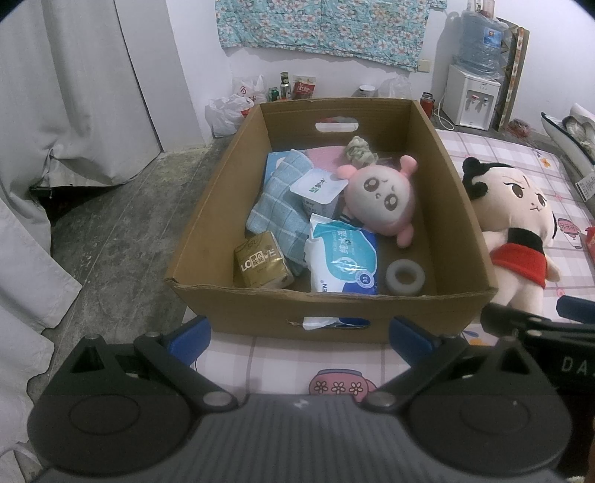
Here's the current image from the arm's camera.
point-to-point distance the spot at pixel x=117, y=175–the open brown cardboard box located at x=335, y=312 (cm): 143
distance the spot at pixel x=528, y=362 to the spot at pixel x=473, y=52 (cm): 177
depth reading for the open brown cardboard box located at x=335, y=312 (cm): 22
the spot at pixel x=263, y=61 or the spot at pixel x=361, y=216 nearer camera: spot at pixel x=361, y=216
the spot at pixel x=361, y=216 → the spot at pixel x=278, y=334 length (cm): 17
